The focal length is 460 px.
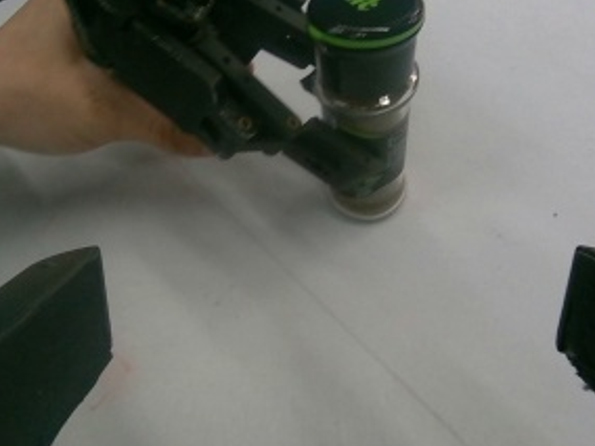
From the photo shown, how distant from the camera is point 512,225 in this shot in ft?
0.734

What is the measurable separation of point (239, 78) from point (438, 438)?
155 mm

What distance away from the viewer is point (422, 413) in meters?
0.180

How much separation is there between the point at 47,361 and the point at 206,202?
191 mm

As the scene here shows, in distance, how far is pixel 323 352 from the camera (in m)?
0.199

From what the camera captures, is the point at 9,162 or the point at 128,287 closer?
the point at 128,287

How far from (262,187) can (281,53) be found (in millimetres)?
77

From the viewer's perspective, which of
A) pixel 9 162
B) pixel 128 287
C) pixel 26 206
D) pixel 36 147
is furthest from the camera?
pixel 9 162

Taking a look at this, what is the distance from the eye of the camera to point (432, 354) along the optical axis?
0.633 feet

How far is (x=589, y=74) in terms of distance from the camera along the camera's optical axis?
0.898ft

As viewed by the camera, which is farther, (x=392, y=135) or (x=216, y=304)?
(x=216, y=304)

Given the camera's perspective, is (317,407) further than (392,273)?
No

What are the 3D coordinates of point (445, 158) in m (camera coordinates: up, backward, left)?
(0.035, -0.252, -0.081)

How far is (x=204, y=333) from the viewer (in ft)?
0.690

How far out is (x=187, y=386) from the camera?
19.7 centimetres

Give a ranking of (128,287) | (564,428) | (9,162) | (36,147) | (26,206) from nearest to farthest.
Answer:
(564,428) < (36,147) < (128,287) < (26,206) < (9,162)

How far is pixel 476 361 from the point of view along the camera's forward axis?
0.622 feet

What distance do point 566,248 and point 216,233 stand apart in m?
0.172

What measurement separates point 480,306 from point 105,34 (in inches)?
7.23

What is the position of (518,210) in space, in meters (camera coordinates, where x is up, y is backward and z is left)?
(0.006, -0.228, -0.110)

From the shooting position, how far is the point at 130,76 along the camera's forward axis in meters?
0.159

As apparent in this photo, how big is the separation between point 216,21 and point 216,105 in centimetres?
6.7

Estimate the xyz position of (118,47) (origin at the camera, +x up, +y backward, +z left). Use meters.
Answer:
(0.059, -0.152, 0.060)
